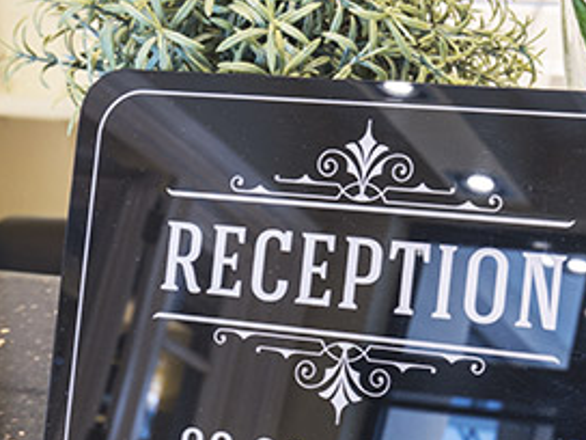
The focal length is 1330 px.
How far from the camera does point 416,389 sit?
586 mm

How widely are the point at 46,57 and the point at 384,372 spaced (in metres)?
0.25

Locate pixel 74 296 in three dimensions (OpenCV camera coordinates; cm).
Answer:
(-10, 4, 66)

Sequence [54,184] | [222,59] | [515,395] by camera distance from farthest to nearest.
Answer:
1. [54,184]
2. [222,59]
3. [515,395]

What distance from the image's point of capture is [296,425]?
0.60 metres

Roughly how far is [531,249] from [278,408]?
137 mm

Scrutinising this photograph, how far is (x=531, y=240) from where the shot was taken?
0.58 meters

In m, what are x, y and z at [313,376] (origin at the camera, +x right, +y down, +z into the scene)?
(0.01, 0.07, 0.61)

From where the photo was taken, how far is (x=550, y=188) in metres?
0.58

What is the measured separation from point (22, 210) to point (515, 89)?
3338 millimetres

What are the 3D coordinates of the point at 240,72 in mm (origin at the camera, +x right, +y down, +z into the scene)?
(-25, -72, 662)

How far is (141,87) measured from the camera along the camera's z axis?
2.19ft

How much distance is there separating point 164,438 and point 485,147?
7.9 inches

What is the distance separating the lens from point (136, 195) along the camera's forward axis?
661 millimetres

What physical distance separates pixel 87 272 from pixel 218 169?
0.27 ft

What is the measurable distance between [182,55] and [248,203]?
89 millimetres

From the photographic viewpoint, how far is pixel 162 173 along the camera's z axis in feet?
2.16

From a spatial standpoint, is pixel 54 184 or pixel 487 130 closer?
pixel 487 130

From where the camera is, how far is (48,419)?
0.66m

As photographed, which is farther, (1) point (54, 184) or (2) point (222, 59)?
(1) point (54, 184)

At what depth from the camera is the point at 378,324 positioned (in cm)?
60

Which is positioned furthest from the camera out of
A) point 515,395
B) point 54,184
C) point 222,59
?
point 54,184
